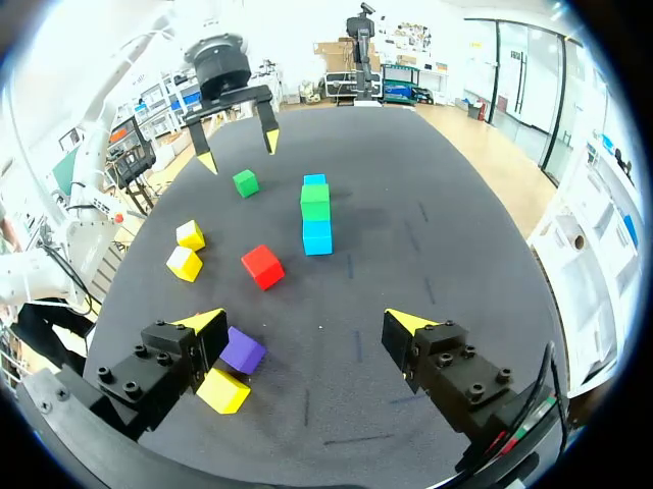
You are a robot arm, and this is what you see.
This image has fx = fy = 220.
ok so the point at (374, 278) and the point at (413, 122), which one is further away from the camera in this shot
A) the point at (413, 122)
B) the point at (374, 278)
A

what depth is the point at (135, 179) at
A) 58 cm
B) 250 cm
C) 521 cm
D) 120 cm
D

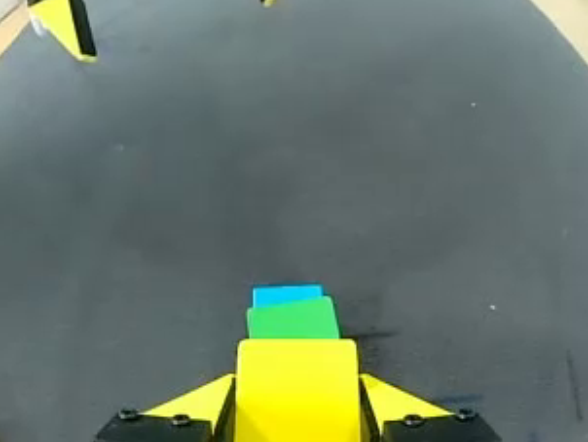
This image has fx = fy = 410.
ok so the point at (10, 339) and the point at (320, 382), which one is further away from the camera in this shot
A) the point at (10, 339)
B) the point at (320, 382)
A

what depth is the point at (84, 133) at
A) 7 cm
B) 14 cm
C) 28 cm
C

